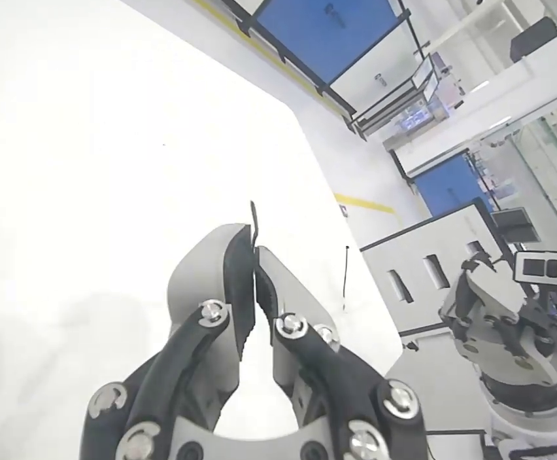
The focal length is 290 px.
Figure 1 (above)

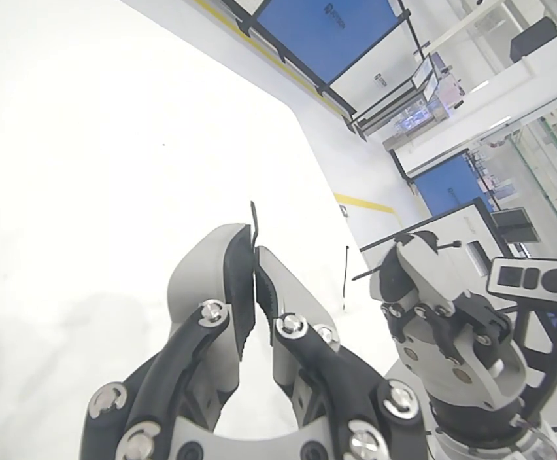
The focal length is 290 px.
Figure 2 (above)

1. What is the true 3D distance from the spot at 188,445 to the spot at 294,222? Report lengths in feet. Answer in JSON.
{"estimate_ft": 1.4}
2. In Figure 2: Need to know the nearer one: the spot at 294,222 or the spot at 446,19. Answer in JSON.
{"estimate": "spot at 294,222"}
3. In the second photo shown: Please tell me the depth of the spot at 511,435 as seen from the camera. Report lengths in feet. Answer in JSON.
{"estimate_ft": 0.7}
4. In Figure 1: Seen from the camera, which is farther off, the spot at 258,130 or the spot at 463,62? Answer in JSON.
{"estimate": "spot at 463,62"}
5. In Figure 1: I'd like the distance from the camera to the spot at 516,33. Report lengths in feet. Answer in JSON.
{"estimate_ft": 10.8}
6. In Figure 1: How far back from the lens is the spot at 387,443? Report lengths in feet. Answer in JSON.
{"estimate_ft": 0.2}
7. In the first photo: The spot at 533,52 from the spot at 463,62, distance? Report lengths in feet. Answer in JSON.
{"estimate_ft": 2.2}
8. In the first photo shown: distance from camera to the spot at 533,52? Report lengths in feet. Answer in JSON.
{"estimate_ft": 9.6}
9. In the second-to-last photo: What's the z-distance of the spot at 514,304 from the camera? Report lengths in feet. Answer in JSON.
{"estimate_ft": 0.8}
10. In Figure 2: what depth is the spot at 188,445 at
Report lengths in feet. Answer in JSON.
{"estimate_ft": 0.2}
